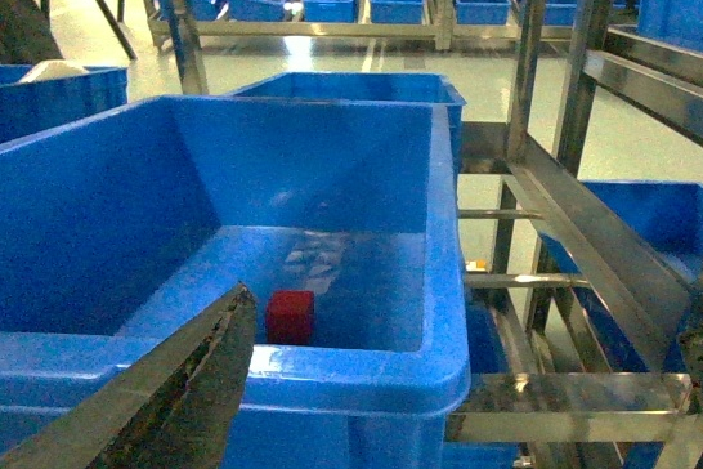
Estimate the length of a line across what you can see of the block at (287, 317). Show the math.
Physical size ≈ 3.9 cm
Edge pixels: (265, 317), (313, 317)
Apparent size = 313 − 265 = 48 px
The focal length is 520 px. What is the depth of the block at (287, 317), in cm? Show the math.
Depth = focal length × physical size ÷ apparent size = 520 × 3.9 ÷ 48 = 42.2 cm
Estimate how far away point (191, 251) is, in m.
0.60
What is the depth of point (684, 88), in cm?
61.3
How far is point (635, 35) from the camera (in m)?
0.86
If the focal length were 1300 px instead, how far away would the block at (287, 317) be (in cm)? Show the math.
Depth = focal length × physical size ÷ apparent size = 1300 × 3.9 ÷ 48 = 105.6 cm
